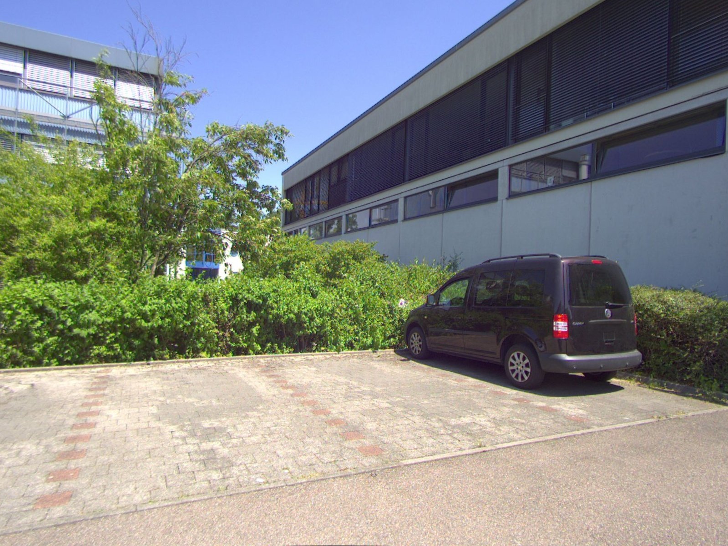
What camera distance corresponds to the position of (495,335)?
7133 millimetres

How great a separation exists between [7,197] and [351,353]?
665cm

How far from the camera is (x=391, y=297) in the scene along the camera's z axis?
10.2 metres

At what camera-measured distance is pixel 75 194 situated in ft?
26.0

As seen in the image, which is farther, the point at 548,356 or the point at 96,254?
the point at 96,254

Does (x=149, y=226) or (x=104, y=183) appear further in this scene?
(x=149, y=226)

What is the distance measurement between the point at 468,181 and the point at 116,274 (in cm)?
1176

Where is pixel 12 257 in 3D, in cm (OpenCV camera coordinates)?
(-601, -25, 735)

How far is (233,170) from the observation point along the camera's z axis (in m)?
11.2

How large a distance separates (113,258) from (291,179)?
24.0 m

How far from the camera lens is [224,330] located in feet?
27.6

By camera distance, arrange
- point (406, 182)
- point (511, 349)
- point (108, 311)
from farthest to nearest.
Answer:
point (406, 182)
point (108, 311)
point (511, 349)

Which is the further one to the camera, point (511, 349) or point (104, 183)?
point (104, 183)

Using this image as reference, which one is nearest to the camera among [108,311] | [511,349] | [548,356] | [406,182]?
[548,356]

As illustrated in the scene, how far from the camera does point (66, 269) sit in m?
7.64

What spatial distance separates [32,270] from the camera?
316 inches

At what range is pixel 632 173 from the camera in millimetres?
10149

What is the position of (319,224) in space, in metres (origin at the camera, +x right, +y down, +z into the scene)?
(-2.95, -3.01, 29.18)

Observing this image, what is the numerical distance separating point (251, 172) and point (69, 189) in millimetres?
6156

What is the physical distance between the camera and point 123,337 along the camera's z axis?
7.57 metres

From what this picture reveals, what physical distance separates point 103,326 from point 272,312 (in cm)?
286

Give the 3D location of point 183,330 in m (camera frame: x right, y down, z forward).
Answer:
(-3.30, 1.00, 7.98)

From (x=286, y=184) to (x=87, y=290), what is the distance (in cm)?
2650
